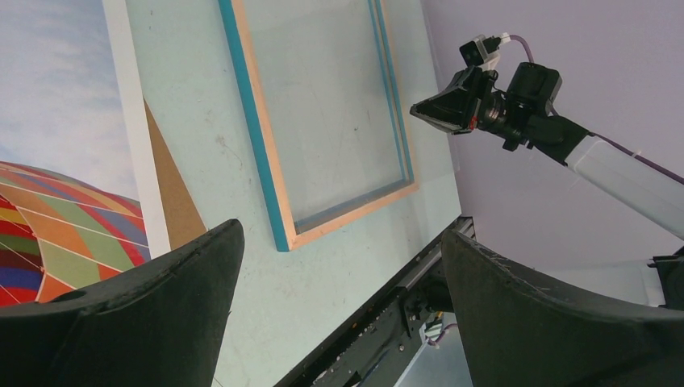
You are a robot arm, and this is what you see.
Give me the range from the camera to the point at (328, 349). 17.8 inches
what's the real distance the point at (328, 349) to the point at (314, 16) 17.8 inches
the depth at the point at (314, 16)? 19.0 inches
Compute the depth of the point at (55, 271) in camera coordinates. 9.3 inches
From where the camera sits, does the point at (362, 304) lie nearer than the point at (409, 242)? (Y/N) Y
